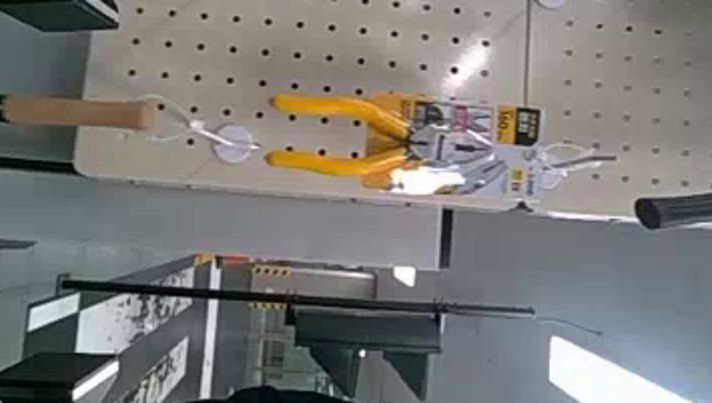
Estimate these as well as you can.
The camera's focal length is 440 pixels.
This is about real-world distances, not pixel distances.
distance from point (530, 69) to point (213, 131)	299 mm.
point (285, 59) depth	387 mm.
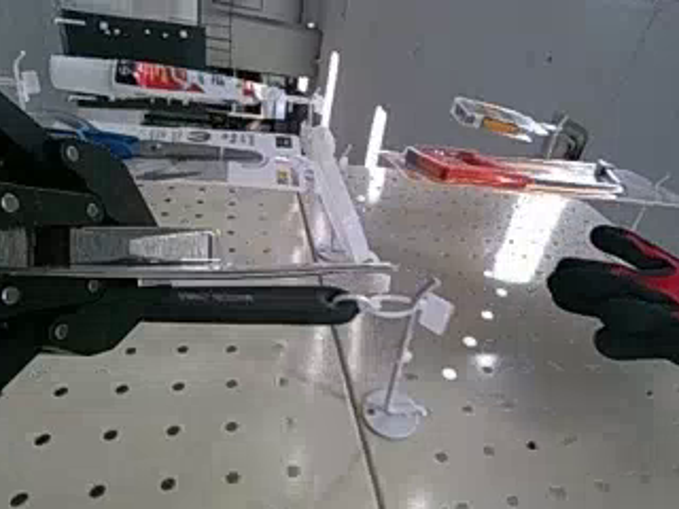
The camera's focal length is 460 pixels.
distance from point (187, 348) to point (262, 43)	6799 mm.
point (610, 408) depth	297 mm.
